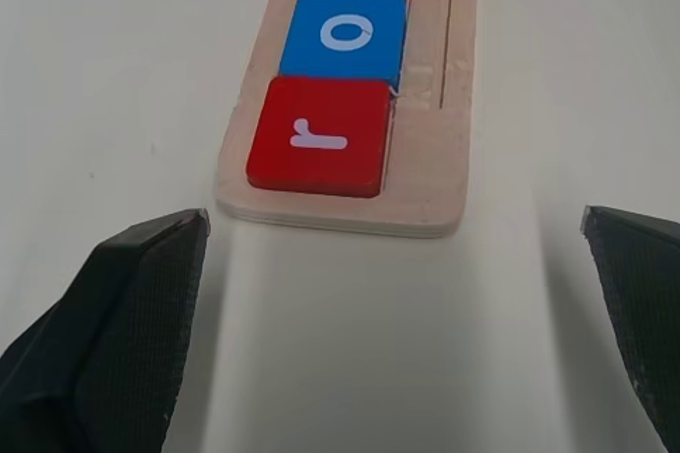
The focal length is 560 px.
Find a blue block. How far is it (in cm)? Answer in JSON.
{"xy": [344, 34], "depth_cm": 14.9}
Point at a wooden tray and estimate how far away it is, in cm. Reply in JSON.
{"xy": [419, 203], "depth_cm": 12.5}
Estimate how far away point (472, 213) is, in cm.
12.8
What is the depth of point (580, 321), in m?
0.114
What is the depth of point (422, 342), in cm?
11.5
